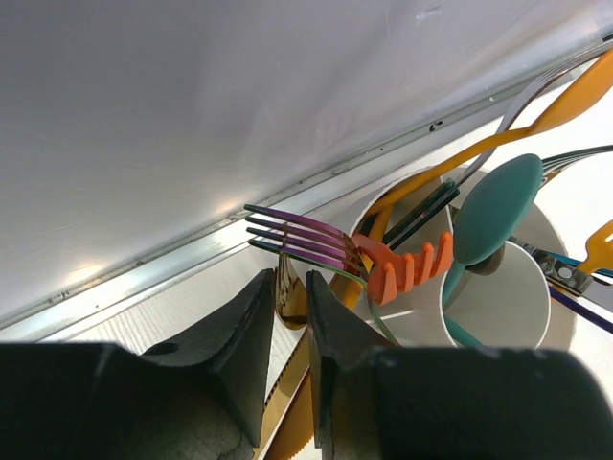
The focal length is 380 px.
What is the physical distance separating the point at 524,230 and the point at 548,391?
0.231 metres

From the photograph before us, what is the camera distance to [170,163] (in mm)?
183

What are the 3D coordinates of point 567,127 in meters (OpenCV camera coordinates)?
(0.246, -0.099, 0.348)

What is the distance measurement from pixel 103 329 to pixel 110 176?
127 mm

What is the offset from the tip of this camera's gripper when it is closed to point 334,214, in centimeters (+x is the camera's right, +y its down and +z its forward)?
(2.9, -3.3, 15.5)

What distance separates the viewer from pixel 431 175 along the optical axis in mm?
194

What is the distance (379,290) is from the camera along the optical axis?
0.478 feet

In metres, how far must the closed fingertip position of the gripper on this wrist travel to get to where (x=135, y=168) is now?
0.090

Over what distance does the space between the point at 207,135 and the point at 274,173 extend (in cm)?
10.0

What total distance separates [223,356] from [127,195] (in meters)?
0.149

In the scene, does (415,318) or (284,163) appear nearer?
(415,318)

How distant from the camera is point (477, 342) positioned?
7.13 inches

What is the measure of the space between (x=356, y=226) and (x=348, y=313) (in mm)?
110

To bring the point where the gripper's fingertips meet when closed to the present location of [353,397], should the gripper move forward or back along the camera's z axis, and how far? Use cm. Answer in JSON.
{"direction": "back", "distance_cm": 11.0}

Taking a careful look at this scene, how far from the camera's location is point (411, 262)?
0.144 meters

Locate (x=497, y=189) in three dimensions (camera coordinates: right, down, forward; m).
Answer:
(0.067, -0.016, 0.131)

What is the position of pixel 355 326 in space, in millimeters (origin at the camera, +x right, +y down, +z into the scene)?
(12, 22, 90)

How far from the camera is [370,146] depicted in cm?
33.1

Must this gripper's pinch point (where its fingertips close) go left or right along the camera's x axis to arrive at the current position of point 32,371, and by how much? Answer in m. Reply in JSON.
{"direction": "left", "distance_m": 0.019}

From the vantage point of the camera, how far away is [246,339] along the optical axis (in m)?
0.082

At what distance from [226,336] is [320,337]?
2.1 centimetres

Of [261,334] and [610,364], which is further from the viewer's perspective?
[610,364]

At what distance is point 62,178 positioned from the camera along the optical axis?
6.02 inches

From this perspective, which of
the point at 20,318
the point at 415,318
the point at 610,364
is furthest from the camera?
the point at 610,364

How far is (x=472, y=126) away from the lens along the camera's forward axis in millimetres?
335

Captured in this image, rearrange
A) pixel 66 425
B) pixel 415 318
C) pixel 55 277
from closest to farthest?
pixel 66 425, pixel 415 318, pixel 55 277

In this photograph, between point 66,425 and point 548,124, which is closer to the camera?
point 66,425
